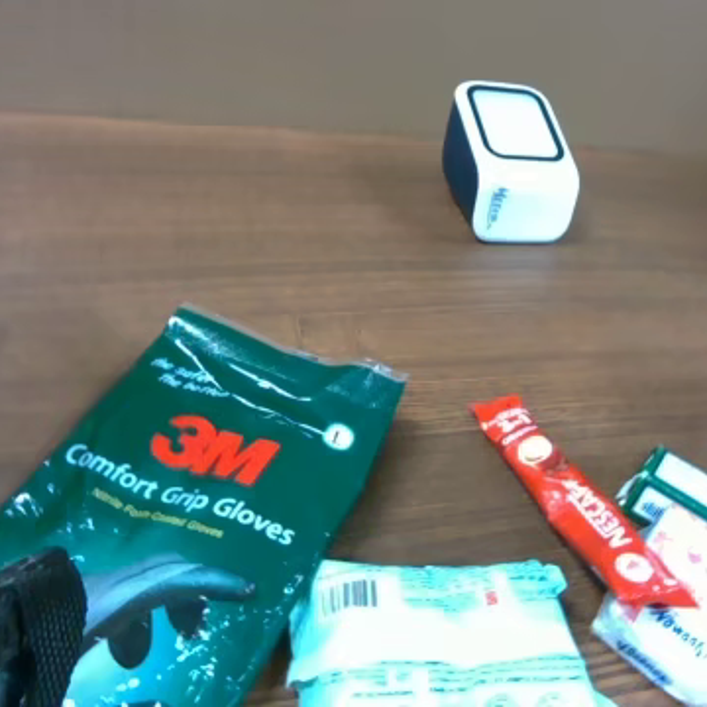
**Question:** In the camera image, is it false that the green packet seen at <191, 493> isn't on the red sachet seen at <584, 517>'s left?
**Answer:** yes

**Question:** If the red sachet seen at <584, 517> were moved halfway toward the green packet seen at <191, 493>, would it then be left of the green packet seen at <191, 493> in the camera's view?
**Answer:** no

